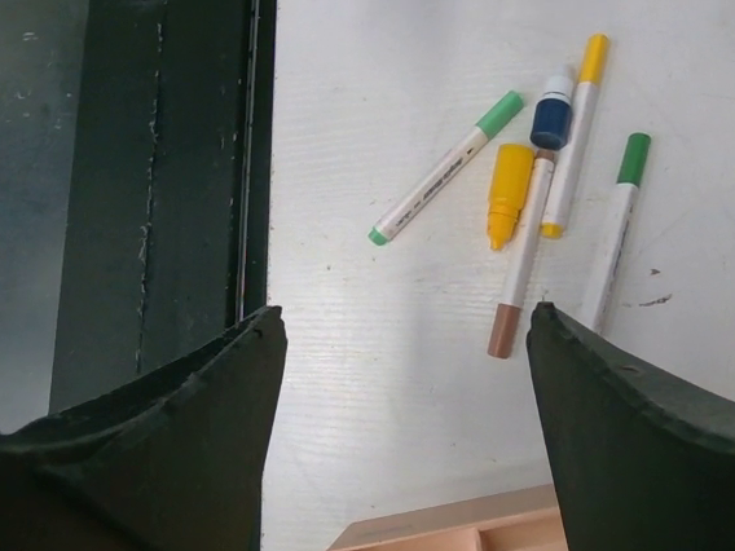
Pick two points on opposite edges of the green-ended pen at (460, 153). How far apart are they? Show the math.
Real size ≈ 12.2 cm
Opposite edges: (373, 241), (519, 95)
Apparent size = sqrt((519 - 373)^2 + (241 - 95)^2) = 206 px
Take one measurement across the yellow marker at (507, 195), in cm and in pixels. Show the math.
Real size ≈ 6.1 cm
Opposite edges: (496, 250), (518, 145)
Apparent size = sqrt((518 - 496)^2 + (250 - 145)^2) = 107 px
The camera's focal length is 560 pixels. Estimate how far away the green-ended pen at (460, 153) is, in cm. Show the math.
Depth = focal length * real size / apparent size = 560 * 12.2 / 206 = 33.2 cm
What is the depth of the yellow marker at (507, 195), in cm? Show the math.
Depth = focal length * real size / apparent size = 560 * 6.1 / 107 = 31.9 cm
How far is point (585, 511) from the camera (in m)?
0.10
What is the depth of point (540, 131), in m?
0.31
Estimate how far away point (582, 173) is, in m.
0.33
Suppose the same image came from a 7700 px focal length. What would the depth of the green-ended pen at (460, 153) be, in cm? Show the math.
Depth = focal length * real size / apparent size = 7700 * 12.2 / 206 = 456.0 cm
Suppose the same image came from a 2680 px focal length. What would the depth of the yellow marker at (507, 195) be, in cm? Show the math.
Depth = focal length * real size / apparent size = 2680 * 6.1 / 107 = 152.8 cm
